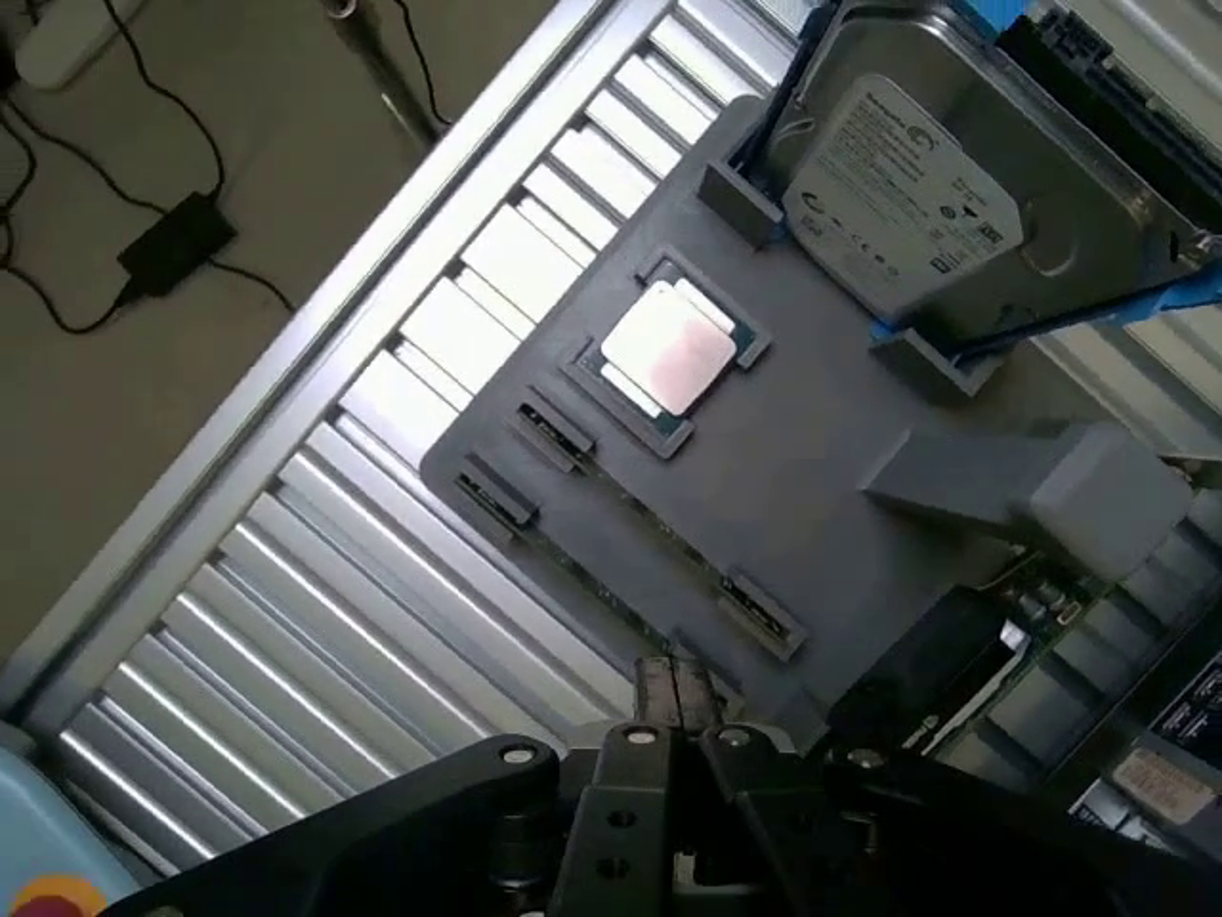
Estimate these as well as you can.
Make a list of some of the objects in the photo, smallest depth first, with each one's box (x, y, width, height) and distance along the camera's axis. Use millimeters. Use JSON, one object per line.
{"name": "silver CPU processor", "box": [766, 0, 452, 342], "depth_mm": 198}
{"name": "silver CPU processor", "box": [600, 281, 135, 137], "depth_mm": 293}
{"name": "gray plastic tray", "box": [422, 99, 680, 648], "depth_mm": 308}
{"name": "metal pole", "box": [321, 0, 118, 147], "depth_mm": 517}
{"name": "white power strip", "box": [15, 0, 130, 90], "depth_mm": 1182}
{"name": "black power adapter", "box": [118, 193, 119, 111], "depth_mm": 1188}

